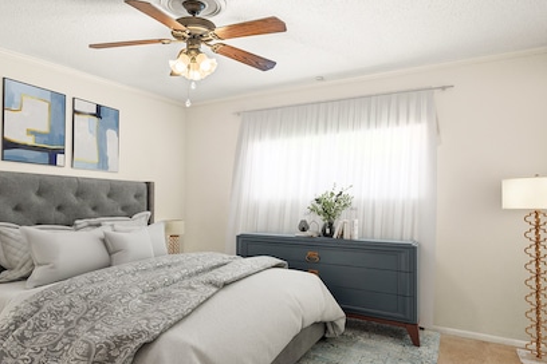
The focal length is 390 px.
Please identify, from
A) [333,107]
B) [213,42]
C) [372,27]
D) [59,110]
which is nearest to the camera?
[213,42]

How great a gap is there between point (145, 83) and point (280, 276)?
2.67 metres

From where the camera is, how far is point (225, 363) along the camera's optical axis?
169 cm

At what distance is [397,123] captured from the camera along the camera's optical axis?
389 centimetres

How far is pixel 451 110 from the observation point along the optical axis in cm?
373

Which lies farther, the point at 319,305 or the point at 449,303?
the point at 449,303

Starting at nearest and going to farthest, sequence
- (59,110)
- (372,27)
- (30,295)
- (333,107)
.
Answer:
(30,295) → (372,27) → (59,110) → (333,107)

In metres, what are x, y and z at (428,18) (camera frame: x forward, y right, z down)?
(2.83, 1.06, -1.13)

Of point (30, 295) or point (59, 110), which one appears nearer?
point (30, 295)

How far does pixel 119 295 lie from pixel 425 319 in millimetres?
2862

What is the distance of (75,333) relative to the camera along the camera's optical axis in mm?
1635

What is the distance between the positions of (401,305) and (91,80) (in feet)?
12.0

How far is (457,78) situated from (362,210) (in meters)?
1.49

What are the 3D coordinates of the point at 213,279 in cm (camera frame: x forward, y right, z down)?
(230, -37, 59)

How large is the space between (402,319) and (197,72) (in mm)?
2590

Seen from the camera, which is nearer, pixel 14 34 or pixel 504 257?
pixel 14 34

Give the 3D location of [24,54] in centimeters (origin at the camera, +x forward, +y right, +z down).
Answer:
(329, -218, -111)

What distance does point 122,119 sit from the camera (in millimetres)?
4232

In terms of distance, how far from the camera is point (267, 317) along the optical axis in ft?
7.08

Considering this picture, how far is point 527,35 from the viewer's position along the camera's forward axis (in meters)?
3.15

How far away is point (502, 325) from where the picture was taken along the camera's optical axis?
3.46m

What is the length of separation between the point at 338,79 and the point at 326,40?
104 cm

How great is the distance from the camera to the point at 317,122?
168 inches
